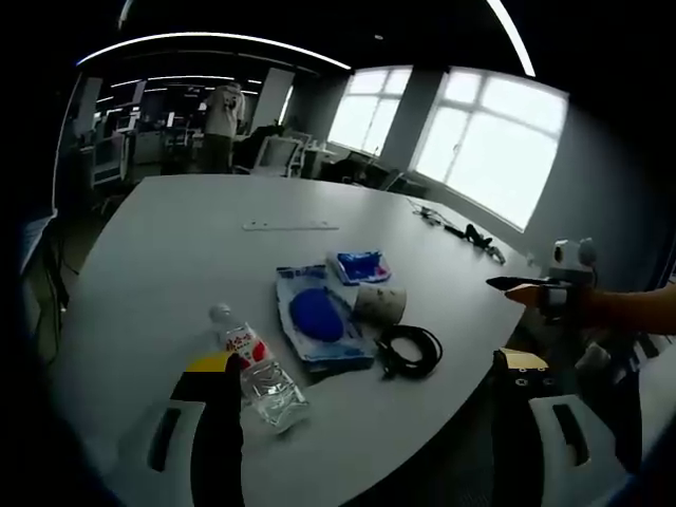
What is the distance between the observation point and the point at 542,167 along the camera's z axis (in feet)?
5.14

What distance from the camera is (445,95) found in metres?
2.25

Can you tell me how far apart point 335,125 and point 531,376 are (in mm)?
4830

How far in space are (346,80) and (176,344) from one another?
16.619ft

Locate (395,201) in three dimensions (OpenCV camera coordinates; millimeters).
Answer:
(221, -370, 1342)

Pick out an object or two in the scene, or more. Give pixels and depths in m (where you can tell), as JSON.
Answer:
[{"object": "clear water bottle", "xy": [254, 370]}, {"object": "blue pouch", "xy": [317, 322], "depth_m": 0.328}, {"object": "coiled black cable", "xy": [407, 352]}, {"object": "small blue packet", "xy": [360, 266], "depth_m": 0.503}, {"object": "flat grey strip", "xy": [287, 225], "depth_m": 0.603}, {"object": "white table", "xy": [190, 254], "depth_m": 0.362}]

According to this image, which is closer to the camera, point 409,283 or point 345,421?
point 345,421

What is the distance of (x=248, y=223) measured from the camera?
0.54 metres

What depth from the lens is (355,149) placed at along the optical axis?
3595mm

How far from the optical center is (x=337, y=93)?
374.8cm

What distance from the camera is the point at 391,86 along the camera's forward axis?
286.6cm

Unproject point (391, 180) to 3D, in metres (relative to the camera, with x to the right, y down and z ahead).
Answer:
(0.298, -0.767, 2.017)

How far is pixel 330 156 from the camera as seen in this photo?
3.27 m

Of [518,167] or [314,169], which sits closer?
[518,167]

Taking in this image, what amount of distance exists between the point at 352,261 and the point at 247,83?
5814 mm

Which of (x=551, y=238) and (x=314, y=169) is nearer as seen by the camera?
(x=551, y=238)

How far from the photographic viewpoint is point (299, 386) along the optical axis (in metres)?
0.24

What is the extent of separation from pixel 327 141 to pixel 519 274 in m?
4.28
